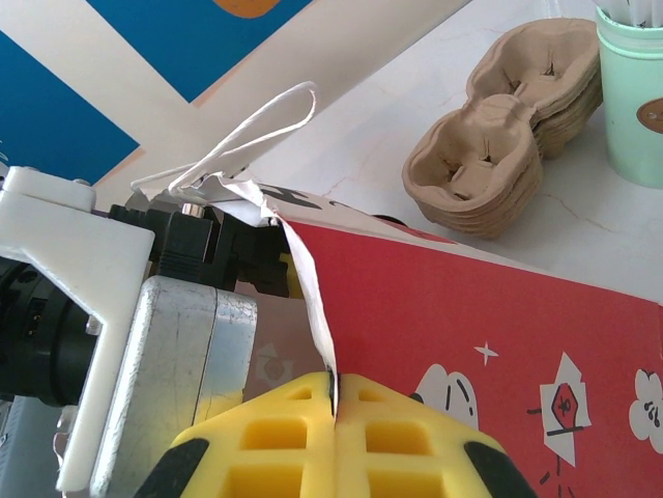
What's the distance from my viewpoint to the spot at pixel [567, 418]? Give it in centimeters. Roughly 14.4 cm
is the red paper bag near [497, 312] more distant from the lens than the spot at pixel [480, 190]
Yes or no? No
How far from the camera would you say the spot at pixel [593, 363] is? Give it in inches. Roughly 6.2 in
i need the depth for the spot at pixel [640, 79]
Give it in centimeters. Roughly 27.9 cm
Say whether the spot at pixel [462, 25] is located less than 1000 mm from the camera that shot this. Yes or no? Yes
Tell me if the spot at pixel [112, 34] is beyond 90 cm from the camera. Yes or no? No
